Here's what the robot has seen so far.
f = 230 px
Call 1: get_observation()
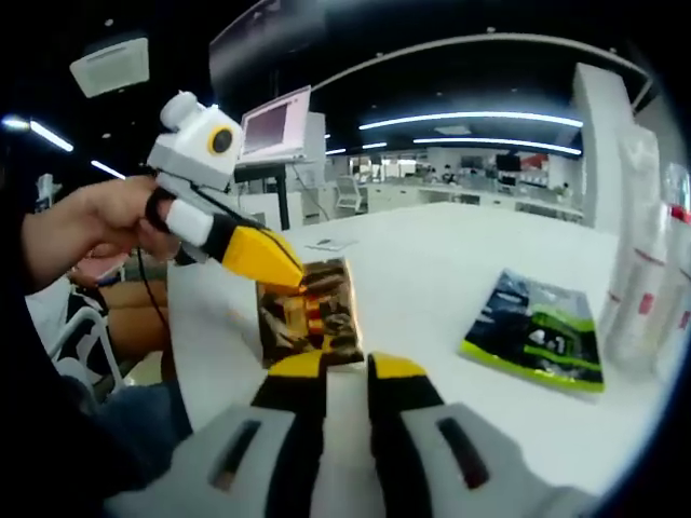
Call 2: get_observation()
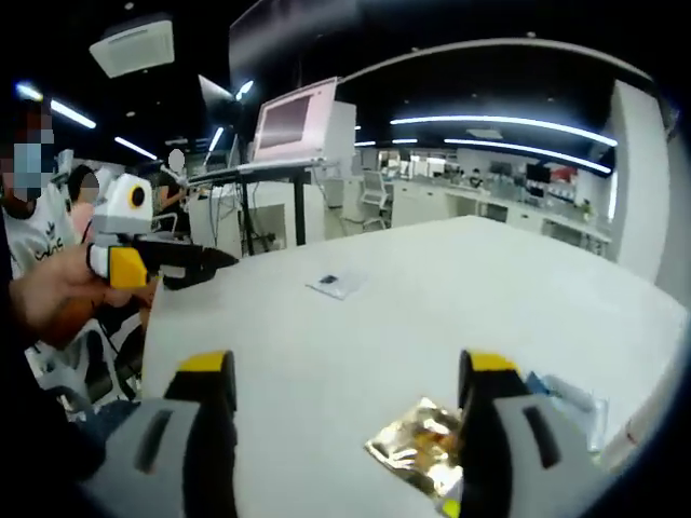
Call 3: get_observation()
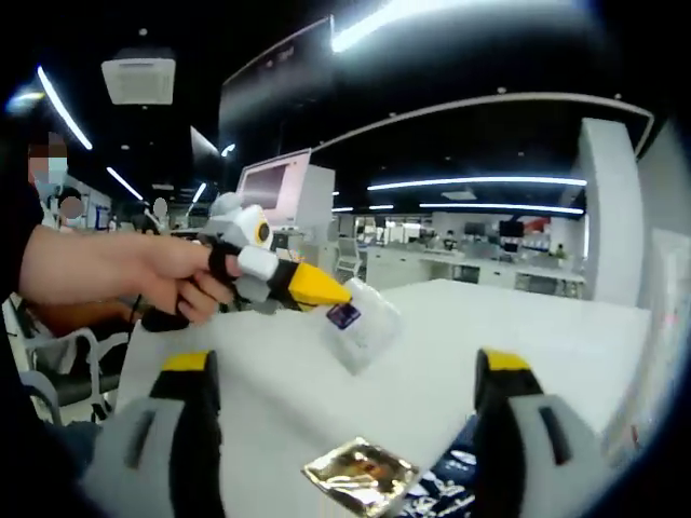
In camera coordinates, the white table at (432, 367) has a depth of 272 mm.
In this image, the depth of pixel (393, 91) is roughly 2170 mm.
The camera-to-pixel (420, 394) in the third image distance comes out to 213 mm.
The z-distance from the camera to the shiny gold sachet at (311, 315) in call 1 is 133 mm.
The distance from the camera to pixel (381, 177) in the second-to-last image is 3164 mm.
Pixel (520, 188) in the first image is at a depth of 3649 mm.
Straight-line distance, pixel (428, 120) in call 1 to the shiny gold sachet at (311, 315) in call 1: 5539 mm.
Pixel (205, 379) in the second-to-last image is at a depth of 69 mm.
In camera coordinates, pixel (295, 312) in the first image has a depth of 134 mm.
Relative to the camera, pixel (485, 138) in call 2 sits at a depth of 4013 mm.
